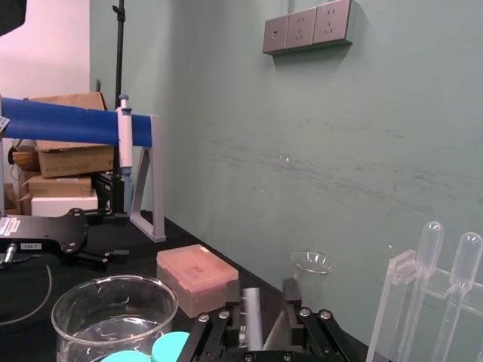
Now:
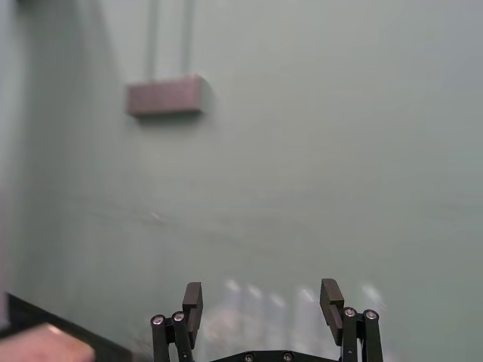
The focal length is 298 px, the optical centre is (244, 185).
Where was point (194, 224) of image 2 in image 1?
[328, 170]
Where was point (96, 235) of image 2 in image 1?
[227, 175]
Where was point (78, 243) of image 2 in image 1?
[211, 182]
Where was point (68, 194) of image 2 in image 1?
[204, 136]
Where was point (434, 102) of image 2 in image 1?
out of view
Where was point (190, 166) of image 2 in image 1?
[329, 107]
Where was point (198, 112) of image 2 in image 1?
[345, 44]
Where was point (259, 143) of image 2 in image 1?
[423, 77]
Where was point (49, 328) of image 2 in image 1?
[200, 248]
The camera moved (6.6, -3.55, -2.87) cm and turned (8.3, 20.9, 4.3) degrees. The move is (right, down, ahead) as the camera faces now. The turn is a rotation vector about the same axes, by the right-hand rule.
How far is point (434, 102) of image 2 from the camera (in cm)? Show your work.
Match in image 1: out of view, so can't triangulate
Depth ≈ 54.1 cm
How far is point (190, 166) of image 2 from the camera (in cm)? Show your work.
Match in image 1: (329, 107)
Lens distortion: small
Without the rotation = (329, 107) rotated by (-8.3, -20.9, -4.3) degrees = (213, 152)
Shift in x = 213 − 190 = 23 px
Pixels from centre = 213 − 244 = -31 px
Depth = (focal length × move right − pixels from centre × move ahead) / shift = (298 × 6.6 − (-31) × (-2.87)) / 23 = (1966.8 − 88.97) / 23 = 1877.83 / 23 = 81.6 cm
